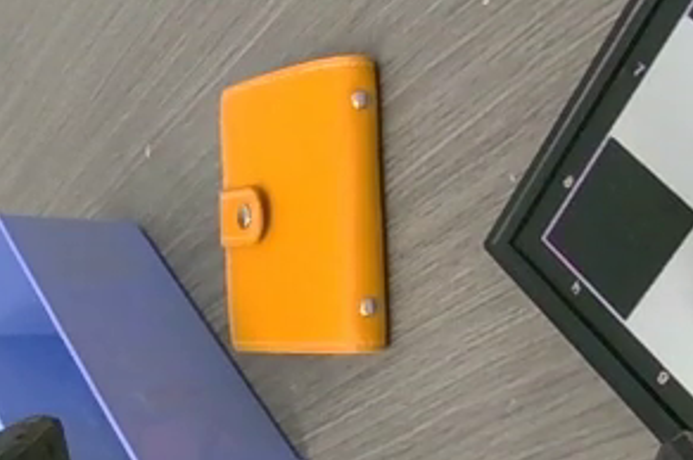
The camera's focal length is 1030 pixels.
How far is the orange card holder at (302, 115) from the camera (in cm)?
37.7
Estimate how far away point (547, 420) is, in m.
0.319
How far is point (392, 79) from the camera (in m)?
0.362
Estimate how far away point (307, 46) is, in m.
0.397
